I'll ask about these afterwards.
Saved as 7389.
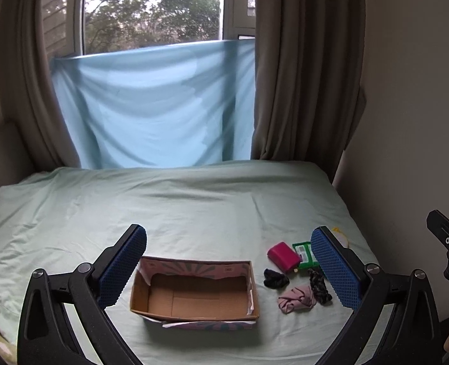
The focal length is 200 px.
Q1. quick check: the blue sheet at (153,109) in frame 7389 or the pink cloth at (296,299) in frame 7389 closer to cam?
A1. the pink cloth

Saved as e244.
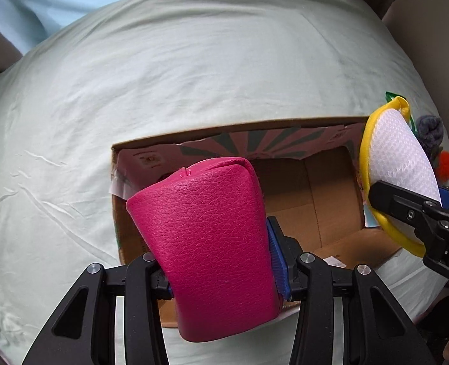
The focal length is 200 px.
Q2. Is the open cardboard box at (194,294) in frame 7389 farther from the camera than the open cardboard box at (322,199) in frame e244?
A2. yes

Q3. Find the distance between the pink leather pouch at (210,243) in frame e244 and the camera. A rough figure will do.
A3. 75 millimeters

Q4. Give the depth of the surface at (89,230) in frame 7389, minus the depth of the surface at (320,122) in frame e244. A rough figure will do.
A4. 468 millimeters

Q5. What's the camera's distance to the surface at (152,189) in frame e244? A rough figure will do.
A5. 76 millimeters

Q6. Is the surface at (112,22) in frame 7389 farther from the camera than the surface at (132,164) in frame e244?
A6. yes

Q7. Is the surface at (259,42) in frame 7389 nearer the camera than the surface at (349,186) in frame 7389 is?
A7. yes

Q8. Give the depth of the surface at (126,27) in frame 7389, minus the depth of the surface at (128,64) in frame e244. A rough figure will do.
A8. 430 millimeters

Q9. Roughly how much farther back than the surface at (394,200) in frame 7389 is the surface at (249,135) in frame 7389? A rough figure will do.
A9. 522 millimeters

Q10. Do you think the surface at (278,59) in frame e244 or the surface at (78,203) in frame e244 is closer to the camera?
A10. the surface at (78,203) in frame e244

